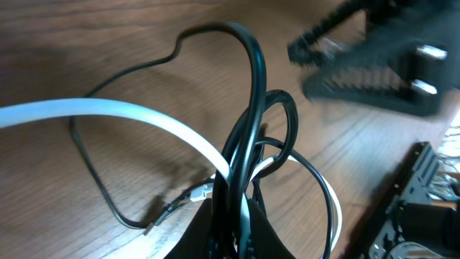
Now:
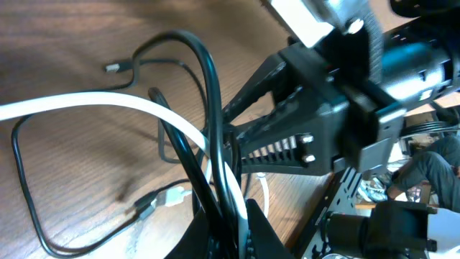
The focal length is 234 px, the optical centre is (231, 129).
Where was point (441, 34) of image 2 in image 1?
out of view
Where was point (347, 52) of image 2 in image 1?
out of view
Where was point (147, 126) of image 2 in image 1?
[222, 106]
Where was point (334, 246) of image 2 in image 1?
[409, 237]
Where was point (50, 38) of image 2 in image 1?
[141, 27]
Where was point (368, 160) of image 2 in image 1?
out of view
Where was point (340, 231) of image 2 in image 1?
[416, 221]
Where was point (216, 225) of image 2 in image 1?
on the gripper
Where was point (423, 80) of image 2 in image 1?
out of view
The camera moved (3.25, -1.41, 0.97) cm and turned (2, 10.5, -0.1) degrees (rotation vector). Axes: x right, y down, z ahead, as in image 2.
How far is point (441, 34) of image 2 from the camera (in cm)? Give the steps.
Same point in image 1: out of view, so can't triangulate
Depth ≈ 13.8 cm
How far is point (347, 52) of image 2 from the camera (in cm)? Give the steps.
Same point in image 1: out of view, so can't triangulate
Depth ≈ 13.2 cm
